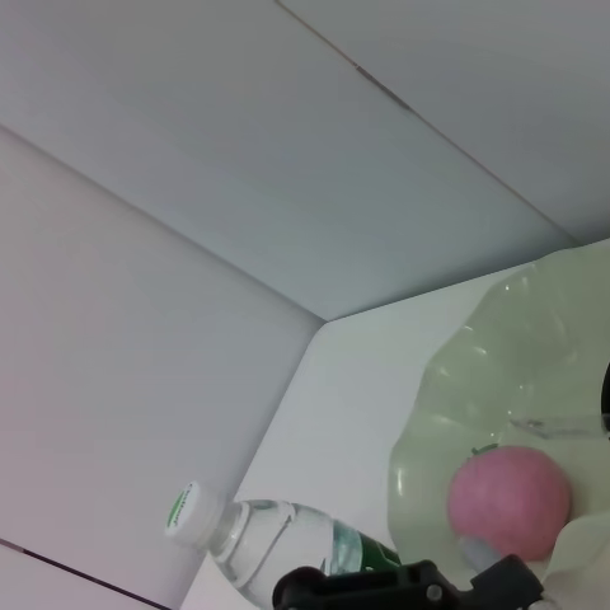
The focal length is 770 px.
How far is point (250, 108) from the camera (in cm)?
59.8
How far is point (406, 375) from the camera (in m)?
0.676
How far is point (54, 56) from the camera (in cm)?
63.8
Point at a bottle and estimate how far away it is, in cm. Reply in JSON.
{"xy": [266, 540], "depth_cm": 40.2}
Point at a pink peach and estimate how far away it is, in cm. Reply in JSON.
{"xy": [507, 500], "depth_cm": 39.6}
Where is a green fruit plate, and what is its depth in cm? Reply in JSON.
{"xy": [533, 331], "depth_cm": 49.5}
